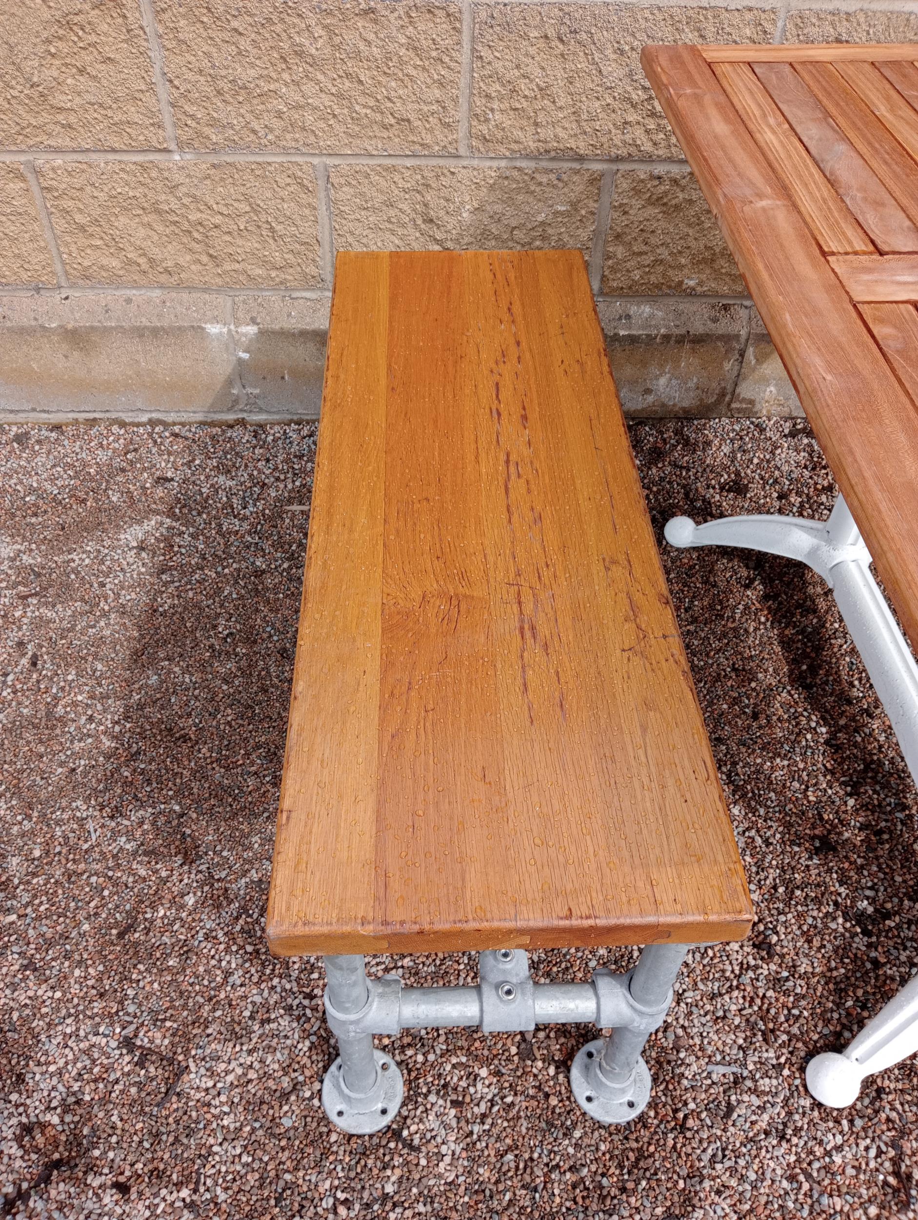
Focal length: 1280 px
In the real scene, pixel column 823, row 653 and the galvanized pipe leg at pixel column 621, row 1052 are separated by 0.64 m, point to point.
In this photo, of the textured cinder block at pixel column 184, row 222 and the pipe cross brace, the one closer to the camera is the pipe cross brace.
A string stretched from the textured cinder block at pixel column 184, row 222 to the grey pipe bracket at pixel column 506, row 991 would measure 1.11 m.
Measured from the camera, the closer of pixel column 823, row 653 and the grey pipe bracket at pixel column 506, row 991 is the grey pipe bracket at pixel column 506, row 991.
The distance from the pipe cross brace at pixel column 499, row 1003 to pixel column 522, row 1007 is 0.02 m.
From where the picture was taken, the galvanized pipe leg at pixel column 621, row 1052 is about 1.14 m away.
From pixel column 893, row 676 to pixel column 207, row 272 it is 1.05 m.
